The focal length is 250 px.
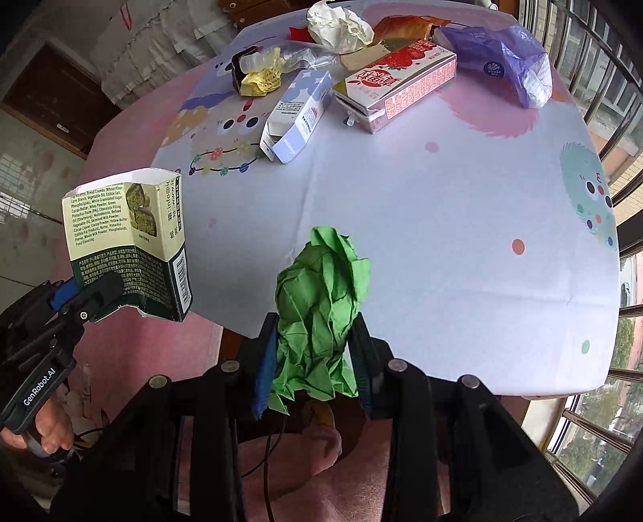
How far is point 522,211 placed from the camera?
149mm

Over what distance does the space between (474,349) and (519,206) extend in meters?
0.123

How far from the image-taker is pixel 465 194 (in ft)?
0.562

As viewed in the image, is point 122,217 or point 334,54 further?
point 334,54

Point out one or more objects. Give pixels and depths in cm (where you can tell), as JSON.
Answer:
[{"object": "purple plastic bag", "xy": [502, 60]}, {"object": "crumpled green paper ball", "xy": [321, 304], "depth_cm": 10.3}, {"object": "orange wrapper", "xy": [406, 26]}, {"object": "blue-and-white carton", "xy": [295, 112], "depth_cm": 20.9}, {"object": "white paper wad", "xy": [342, 26]}, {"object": "desk", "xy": [442, 224], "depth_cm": 17.3}]

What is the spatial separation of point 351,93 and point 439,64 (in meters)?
0.101

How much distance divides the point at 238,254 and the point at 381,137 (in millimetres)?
178

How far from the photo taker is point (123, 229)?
12.5 cm

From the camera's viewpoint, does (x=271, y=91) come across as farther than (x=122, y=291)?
Yes

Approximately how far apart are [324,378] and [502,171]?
215 millimetres

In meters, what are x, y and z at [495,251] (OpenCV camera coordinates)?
(0.139, 0.000, 0.153)

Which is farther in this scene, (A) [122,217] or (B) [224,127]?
(B) [224,127]

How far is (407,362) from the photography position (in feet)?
0.250

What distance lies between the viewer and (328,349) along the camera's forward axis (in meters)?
0.103

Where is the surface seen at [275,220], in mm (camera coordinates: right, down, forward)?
(-36, -29, 226)

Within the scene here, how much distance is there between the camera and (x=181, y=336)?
507 millimetres

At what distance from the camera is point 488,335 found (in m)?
0.141

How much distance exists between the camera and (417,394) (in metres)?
0.060
